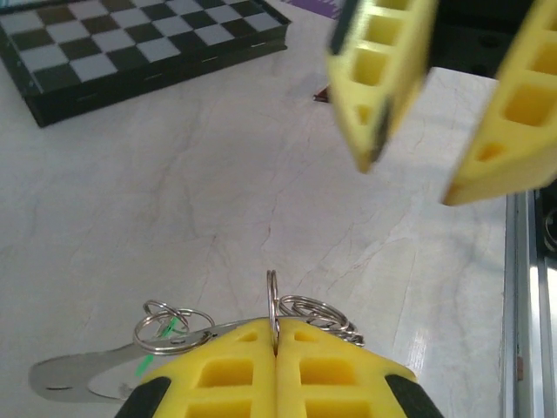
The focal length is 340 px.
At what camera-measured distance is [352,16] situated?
10.7 cm

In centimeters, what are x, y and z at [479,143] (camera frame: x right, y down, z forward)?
(5.5, -1.8, 9.1)

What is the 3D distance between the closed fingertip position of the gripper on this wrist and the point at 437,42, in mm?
133

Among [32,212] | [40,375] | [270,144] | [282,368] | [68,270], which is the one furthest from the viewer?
[270,144]

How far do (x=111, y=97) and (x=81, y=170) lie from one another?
0.344 ft

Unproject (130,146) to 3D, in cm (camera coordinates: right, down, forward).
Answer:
(-15.9, -7.0, 37.8)

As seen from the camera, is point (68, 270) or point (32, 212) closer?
point (68, 270)

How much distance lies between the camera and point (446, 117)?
1.566 ft

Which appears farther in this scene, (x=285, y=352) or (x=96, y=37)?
(x=96, y=37)

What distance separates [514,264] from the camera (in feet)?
1.166

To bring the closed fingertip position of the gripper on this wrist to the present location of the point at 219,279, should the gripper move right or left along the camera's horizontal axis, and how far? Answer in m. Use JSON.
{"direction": "left", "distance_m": 0.049}

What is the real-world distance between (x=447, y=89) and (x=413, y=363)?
1.373 feet

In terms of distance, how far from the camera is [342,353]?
7.2 centimetres

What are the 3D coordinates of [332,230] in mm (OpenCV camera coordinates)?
(60, 21, 350)

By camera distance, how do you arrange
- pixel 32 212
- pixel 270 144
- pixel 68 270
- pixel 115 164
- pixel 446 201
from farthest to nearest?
pixel 270 144, pixel 115 164, pixel 32 212, pixel 68 270, pixel 446 201

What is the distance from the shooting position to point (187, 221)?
334mm

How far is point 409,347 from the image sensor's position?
0.960ft

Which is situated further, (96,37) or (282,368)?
(96,37)

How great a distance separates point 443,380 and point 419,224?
15.4 cm

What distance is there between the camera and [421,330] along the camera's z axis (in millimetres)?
302

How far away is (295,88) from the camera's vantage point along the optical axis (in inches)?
18.62

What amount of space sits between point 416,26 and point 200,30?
0.423 m

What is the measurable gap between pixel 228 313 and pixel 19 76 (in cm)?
33.6

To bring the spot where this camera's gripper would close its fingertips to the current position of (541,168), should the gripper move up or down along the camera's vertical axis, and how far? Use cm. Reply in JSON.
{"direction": "up", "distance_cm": 4.7}

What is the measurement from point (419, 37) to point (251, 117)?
0.337 metres

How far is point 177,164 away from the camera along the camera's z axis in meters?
0.373

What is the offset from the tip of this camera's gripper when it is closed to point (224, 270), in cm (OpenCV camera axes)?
(-4.6, 2.0, 21.8)
